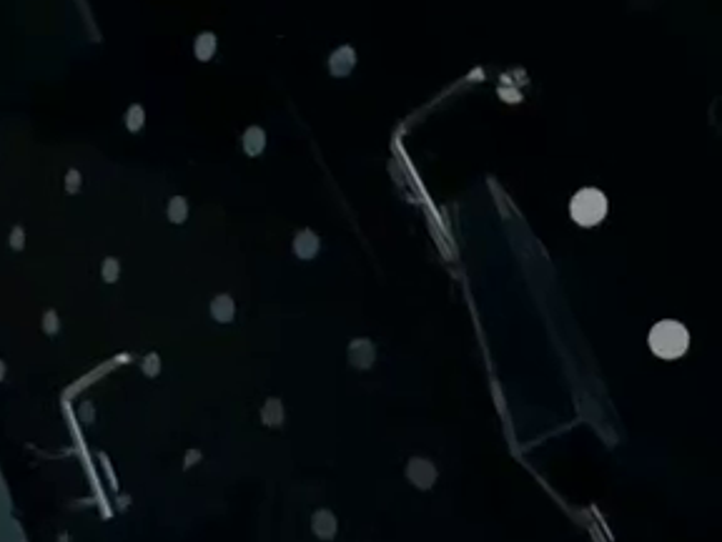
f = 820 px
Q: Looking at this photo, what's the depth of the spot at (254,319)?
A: Approximately 21.8 centimetres
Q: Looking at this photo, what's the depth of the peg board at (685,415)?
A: Approximately 16.4 centimetres
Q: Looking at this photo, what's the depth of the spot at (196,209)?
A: Approximately 22.9 centimetres
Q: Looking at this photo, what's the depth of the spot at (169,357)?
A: Approximately 23.3 centimetres
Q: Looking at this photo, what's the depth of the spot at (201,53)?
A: Approximately 22.8 centimetres
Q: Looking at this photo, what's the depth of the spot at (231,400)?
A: Approximately 22.1 centimetres
